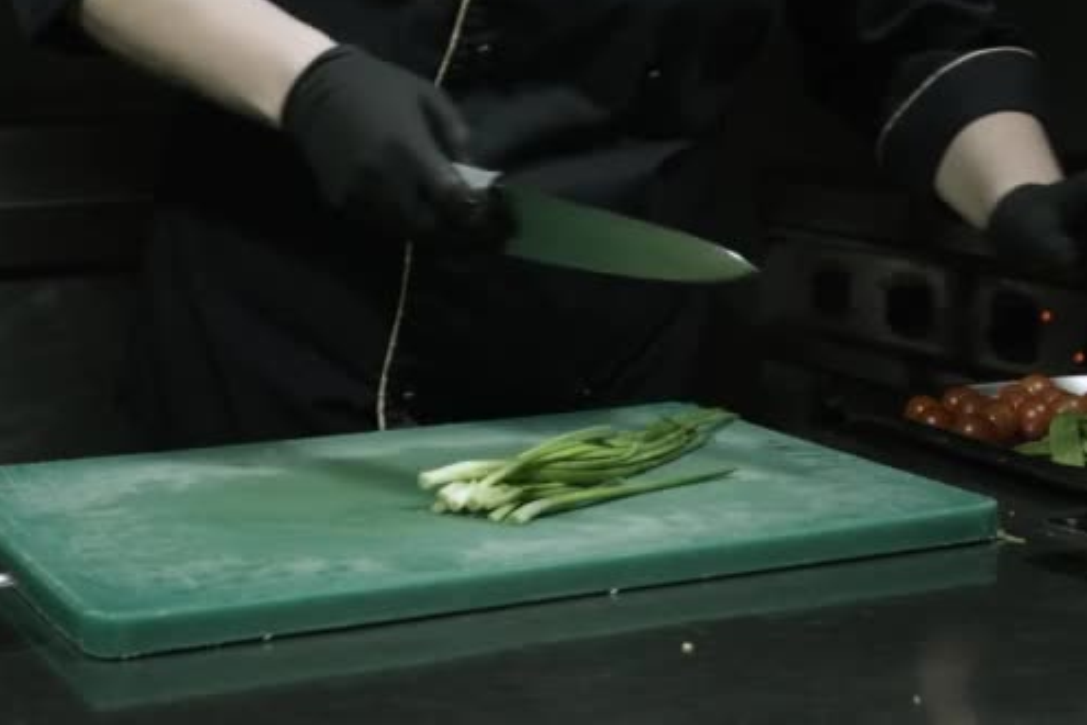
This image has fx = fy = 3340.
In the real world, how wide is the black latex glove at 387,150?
~9cm
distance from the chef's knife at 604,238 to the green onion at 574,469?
~14cm
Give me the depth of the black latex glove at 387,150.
~190cm
